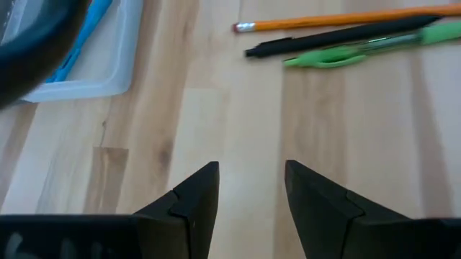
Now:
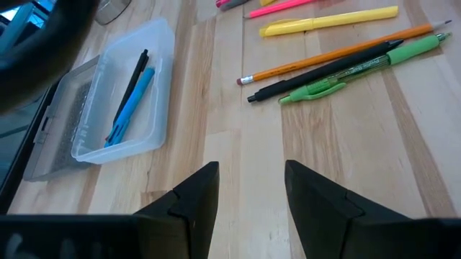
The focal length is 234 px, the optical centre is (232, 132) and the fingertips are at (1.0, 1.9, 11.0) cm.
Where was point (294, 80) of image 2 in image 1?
[306, 40]
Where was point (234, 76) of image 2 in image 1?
[228, 19]
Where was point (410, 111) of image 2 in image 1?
[431, 101]
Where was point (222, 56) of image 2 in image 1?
out of view
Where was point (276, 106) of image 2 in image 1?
[279, 68]
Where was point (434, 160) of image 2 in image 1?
[444, 157]
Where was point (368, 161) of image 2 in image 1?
[375, 149]
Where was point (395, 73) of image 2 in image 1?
[423, 55]
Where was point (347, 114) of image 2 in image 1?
[361, 94]
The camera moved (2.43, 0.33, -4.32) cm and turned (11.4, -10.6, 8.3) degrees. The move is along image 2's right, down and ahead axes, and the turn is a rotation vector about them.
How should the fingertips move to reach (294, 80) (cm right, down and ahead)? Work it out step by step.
Same point in image 1: (306, 40)
Lens distortion: small
Without the rotation = (306, 40) rotated by (-11.4, 10.6, -8.3) degrees = (339, 73)
Shift in x = 339 - 294 = 45 px
Pixels from centre = 339 - 232 = 107 px
Depth = (focal length * move right - pixels from centre * move ahead) / shift = (234 * 2.43 - 107 * (-4.32)) / 45 = (568.62 - (-462.24)) / 45 = 1030.86 / 45 = 22.9 cm
Right of the camera ≈ 6.2 cm
Down from the camera ≈ -5.0 cm
From the fingertips = (right, down, depth) - fingertips = (6.2, -5.0, 22.9) - (1.0, 1.9, 11.0) = (5.2, -6.9, 11.9) cm
If I closed now, would that point be between the fingertips? no
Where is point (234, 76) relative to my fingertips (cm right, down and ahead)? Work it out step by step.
Same point in image 1: (228, 19)
Lens distortion: small
Without the rotation = (228, 19) rotated by (-11.4, 10.6, -8.3) degrees = (258, 70)
Shift in x = 258 - 234 = 24 px
Pixels from centre = 258 - 232 = 26 px
Depth = (focal length * move right - pixels from centre * move ahead) / shift = (234 * 2.43 - 26 * (-4.32)) / 24 = (568.62 - (-112.32)) / 24 = 680.94 / 24 = 28.4 cm
Right of the camera = (x - centre x) * depth / focal length = (234 - 232) * 28.4 / 234 = 0.2 cm
Down from the camera = (y - centre y) * depth / focal length = (76 - 132) * 28.4 / 234 = -6.8 cm
From the fingertips = (right, down, depth) - fingertips = (0.2, -6.8, 28.4) - (1.0, 1.9, 11.0) = (-0.8, -8.7, 17.4) cm
If I closed now, would that point be between the fingertips? no
